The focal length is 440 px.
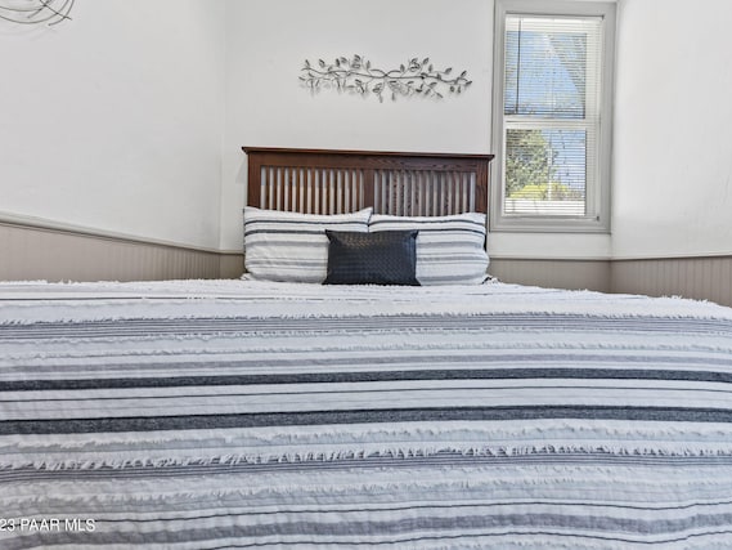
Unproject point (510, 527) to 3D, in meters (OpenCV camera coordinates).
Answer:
(0.25, 0.43, 0.74)

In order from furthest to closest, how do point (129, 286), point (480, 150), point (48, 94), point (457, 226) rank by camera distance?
point (480, 150), point (457, 226), point (48, 94), point (129, 286)

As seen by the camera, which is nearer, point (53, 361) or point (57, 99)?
point (53, 361)

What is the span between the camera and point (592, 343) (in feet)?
2.59

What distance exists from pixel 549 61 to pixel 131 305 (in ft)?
8.94

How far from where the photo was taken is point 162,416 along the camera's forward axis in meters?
0.74

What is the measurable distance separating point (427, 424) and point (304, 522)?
26 cm

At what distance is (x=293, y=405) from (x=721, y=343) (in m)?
0.79

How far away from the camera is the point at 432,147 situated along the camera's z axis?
8.40ft

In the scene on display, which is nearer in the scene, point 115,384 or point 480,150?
point 115,384

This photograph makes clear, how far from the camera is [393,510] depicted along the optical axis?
2.42 feet

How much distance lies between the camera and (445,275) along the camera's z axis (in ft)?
6.72

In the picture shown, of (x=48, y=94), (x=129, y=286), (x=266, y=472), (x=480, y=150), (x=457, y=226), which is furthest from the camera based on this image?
(x=480, y=150)

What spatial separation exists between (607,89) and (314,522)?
9.25ft

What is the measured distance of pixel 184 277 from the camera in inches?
83.2

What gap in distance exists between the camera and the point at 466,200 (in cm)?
247

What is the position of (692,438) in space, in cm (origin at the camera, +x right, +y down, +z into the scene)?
(58, 29, 76)

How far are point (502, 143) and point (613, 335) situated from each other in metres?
2.04

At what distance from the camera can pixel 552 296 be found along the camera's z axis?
1000mm

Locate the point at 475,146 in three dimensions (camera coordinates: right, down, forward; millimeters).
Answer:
(646, -759, 2575)

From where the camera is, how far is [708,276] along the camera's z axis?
1742 mm

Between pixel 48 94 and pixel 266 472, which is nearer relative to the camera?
pixel 266 472

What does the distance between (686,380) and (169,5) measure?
224cm
